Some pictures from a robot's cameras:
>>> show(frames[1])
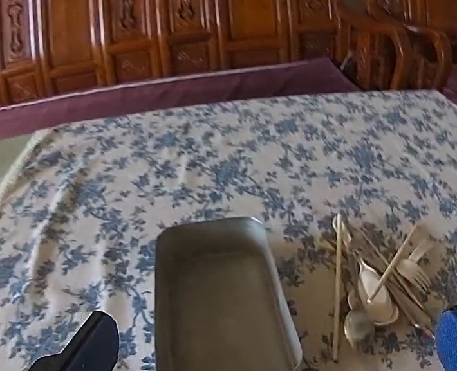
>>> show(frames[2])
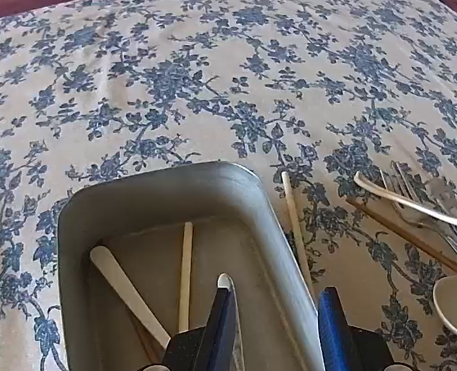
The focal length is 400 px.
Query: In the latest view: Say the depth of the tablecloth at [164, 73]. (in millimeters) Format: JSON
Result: {"result_mm": 413}
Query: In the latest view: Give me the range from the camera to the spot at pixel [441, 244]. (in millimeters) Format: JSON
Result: {"result_mm": 270}
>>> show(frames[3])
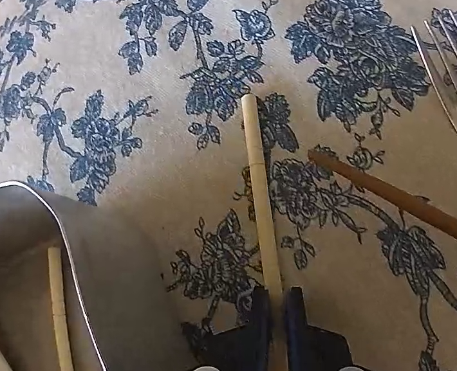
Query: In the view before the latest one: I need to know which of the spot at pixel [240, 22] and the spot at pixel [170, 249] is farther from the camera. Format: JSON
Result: {"result": "spot at pixel [240, 22]"}
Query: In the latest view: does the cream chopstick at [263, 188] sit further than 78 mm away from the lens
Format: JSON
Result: {"result": true}
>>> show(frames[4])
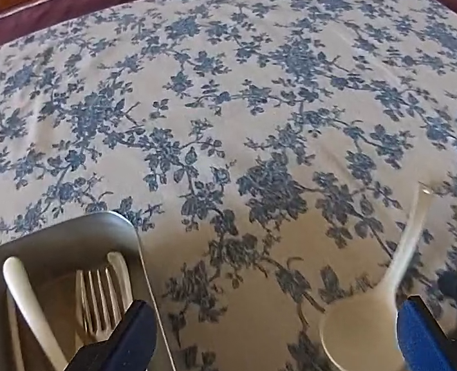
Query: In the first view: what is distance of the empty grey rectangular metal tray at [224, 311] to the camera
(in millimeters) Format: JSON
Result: {"result_mm": 407}
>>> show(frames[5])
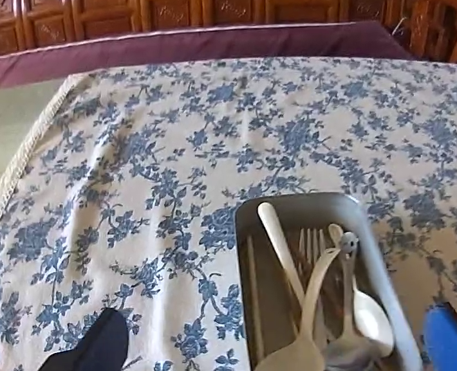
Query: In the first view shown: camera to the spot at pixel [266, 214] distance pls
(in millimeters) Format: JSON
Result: {"result_mm": 541}
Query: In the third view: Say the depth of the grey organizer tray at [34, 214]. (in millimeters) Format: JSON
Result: {"result_mm": 125}
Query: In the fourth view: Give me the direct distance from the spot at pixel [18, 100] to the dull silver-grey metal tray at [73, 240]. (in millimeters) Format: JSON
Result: {"result_mm": 289}
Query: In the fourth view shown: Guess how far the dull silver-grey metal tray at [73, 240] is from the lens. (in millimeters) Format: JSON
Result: {"result_mm": 243}
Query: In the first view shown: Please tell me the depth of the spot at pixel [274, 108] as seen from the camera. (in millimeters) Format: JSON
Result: {"result_mm": 839}
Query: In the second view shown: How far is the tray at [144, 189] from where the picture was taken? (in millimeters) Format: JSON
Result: {"result_mm": 245}
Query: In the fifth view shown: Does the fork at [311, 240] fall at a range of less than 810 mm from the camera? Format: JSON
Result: {"result": true}
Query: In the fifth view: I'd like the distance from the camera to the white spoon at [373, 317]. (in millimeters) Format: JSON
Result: {"result_mm": 300}
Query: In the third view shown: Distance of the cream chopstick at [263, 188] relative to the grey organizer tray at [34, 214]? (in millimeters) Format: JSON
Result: {"result_mm": 81}
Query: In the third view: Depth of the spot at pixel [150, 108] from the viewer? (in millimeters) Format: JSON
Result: {"result_mm": 162}
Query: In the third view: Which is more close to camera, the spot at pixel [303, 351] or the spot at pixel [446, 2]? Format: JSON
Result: {"result": "spot at pixel [303, 351]"}
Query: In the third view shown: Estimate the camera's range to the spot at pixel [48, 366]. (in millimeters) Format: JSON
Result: {"result_mm": 148}
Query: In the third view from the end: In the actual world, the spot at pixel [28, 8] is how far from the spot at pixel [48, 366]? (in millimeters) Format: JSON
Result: {"result_mm": 205}
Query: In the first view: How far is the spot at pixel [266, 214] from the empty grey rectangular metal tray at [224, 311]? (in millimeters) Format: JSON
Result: {"result_mm": 173}
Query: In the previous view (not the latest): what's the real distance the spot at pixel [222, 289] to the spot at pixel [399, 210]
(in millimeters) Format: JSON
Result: {"result_mm": 147}
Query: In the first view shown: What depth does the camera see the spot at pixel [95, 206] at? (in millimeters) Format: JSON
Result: {"result_mm": 590}
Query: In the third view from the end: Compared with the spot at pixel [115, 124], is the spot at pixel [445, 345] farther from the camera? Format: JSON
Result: {"result": false}
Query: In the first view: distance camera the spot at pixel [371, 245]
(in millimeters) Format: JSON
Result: {"result_mm": 468}
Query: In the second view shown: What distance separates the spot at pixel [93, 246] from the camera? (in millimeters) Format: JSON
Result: {"result_mm": 253}
